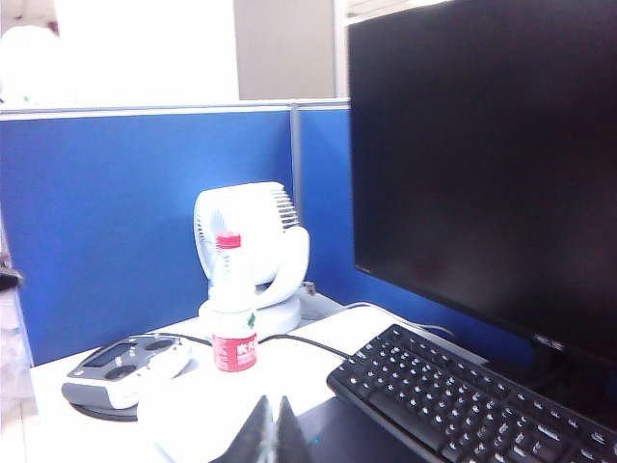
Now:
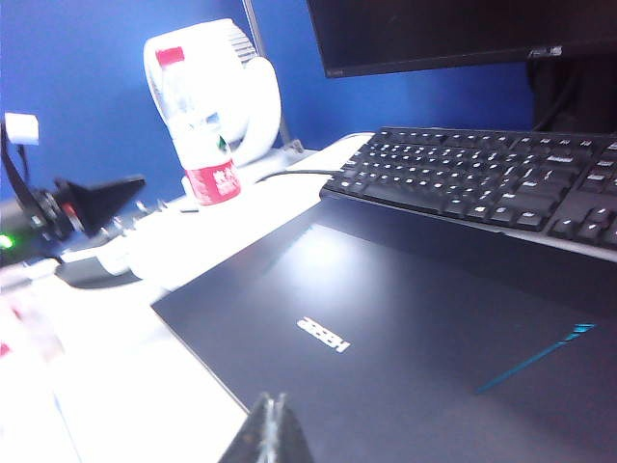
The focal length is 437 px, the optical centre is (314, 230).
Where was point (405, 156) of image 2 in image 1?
[412, 370]
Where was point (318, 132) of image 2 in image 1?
[333, 283]
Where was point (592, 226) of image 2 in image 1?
out of view
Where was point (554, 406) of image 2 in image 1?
out of view
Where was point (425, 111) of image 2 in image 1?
[435, 311]
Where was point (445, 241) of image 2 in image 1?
out of view
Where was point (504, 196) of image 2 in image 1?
[496, 457]
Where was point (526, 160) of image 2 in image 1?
[519, 421]
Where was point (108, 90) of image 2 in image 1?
[157, 218]
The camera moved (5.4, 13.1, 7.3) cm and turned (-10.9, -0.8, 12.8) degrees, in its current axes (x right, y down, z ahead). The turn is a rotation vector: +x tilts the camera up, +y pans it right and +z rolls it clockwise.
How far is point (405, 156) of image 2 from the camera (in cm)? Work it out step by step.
Match in image 1: (412, 370)
Lens distortion: small
With the camera's turn undone = (412, 370) rotated by (10.9, 0.8, -12.8) degrees = (433, 259)
Disparity in y = 259 − 156 = 103 px
Pixels from centre = 259 − 230 = 29 px
Depth = (focal length × move down − pixels from centre × move ahead) / disparity = (437 × 13.1 − 29 × 7.3) / 103 = (5724.7 − 211.7) / 103 = 5513 / 103 = 53.5 cm
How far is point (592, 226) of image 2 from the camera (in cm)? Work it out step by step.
Match in image 1: out of view, so can't triangulate
Depth by eye ≈ 34.6 cm
